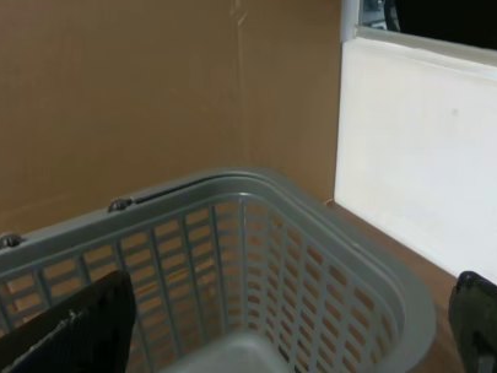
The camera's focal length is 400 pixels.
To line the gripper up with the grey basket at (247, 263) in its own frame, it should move 5.3 cm to the left and 26.9 cm down.
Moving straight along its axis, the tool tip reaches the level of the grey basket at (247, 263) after 31.4 cm.
